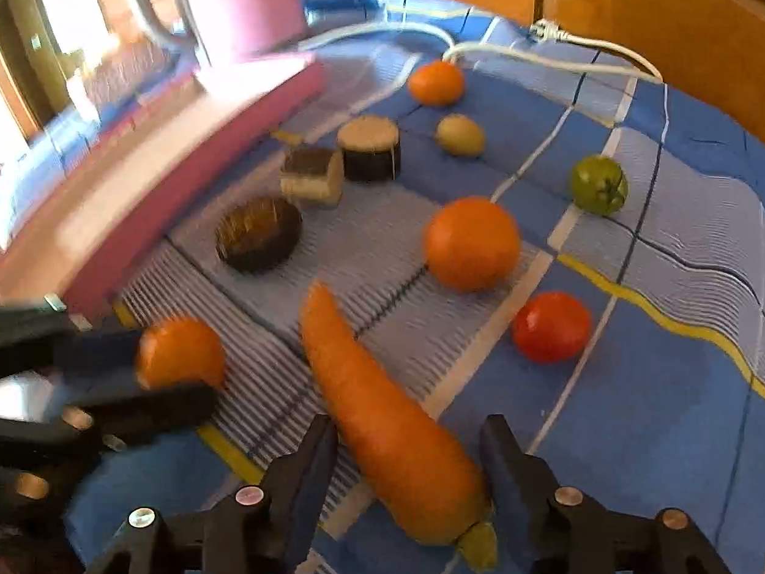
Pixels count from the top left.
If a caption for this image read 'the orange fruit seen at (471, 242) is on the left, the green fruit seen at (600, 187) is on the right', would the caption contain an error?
no

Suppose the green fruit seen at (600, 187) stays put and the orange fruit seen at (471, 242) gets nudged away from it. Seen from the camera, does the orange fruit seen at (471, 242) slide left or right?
left

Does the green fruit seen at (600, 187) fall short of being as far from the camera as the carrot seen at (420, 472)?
no

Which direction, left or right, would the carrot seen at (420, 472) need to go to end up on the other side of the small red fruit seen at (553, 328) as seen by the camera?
right

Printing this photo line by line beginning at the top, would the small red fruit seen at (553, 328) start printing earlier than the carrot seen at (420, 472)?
yes

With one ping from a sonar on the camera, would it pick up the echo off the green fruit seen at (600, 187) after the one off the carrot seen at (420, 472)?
yes

